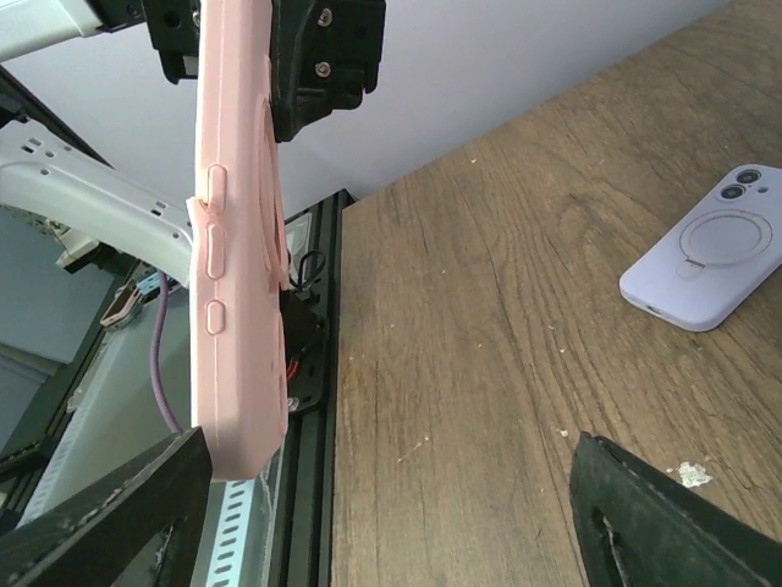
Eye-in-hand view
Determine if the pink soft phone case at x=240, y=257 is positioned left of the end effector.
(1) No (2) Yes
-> 2
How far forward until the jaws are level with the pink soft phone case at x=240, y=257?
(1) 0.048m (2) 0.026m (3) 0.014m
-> 2
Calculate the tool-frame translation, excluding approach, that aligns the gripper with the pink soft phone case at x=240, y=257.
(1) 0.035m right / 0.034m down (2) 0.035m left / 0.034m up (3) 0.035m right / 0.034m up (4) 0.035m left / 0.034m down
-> 2
